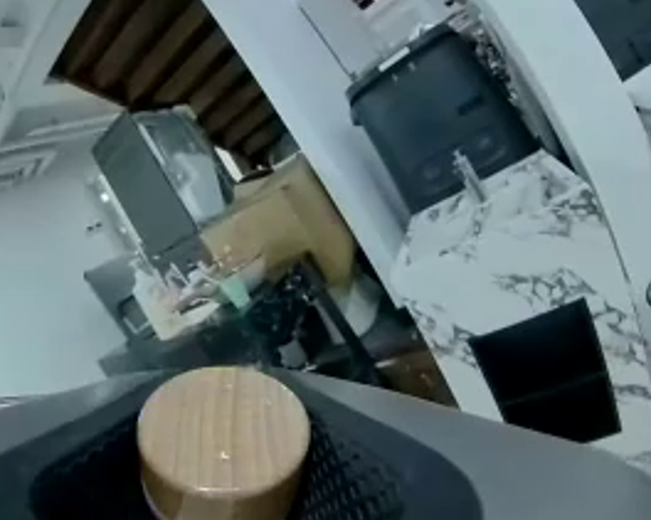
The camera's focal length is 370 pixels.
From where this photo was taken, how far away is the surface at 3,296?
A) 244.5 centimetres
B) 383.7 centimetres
A
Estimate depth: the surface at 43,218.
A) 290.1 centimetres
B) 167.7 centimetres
A
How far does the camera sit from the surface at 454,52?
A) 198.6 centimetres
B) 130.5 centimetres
B
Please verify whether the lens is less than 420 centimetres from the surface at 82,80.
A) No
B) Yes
B
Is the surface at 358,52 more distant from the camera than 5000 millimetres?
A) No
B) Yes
A
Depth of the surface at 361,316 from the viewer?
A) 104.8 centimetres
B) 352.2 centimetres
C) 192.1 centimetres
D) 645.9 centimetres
C
